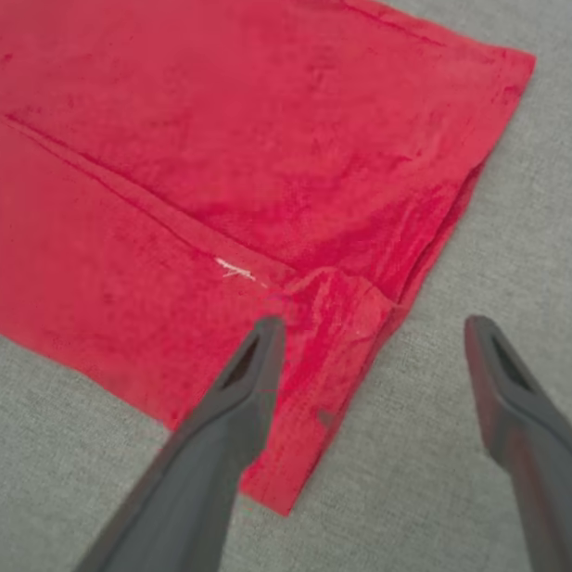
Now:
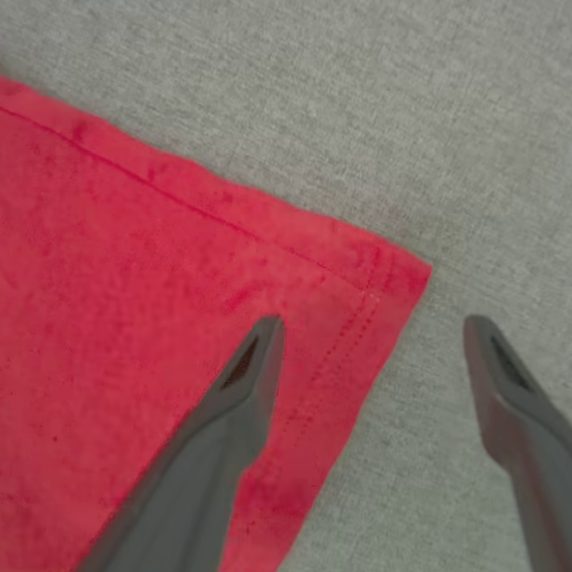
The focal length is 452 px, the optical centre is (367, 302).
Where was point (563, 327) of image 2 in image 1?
out of view
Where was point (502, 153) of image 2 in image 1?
[564, 121]
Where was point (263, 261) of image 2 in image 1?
[424, 175]
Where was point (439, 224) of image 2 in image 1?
[531, 158]
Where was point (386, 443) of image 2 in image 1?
[509, 295]
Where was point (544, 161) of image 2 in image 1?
out of view
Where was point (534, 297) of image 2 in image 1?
out of view
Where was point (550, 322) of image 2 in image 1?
out of view
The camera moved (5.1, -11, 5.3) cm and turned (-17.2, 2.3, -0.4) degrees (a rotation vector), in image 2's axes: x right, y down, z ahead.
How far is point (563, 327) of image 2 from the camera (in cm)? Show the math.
Match in image 1: out of view, so can't triangulate
Estimated depth ≈ 15.1 cm
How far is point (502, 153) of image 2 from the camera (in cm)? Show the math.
Match in image 1: (564, 121)
Lens distortion: small
With the camera's turn undone = (564, 121) rotated by (17.2, -2.3, 0.4) degrees = (580, -57)
Parallax in y = -57 - 153 = -210 px
Pixels from centre = -57 - 302 = -359 px
Depth = (focal length * move down - pixels from centre * move ahead) / parallax = (452 * (-11) - (-359) * 5.3) / (-210) = (-4972 - (-1902.7)) / (-210) = -3069.3 / (-210) = 14.6 cm
